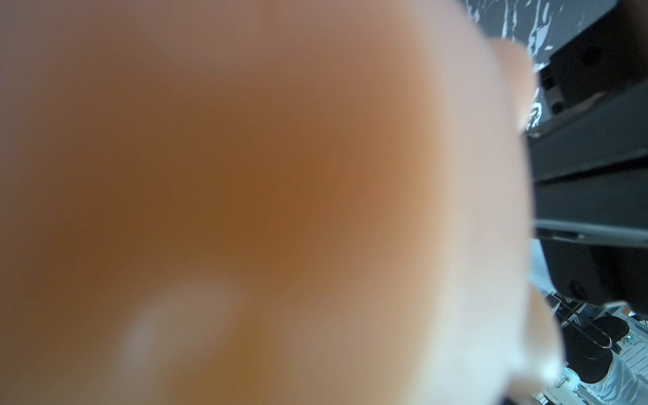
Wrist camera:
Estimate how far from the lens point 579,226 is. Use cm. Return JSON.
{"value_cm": 6.3}
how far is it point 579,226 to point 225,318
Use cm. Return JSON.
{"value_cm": 9.5}
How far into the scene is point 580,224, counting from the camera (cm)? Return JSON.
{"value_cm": 6.3}
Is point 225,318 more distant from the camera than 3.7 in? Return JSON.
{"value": false}
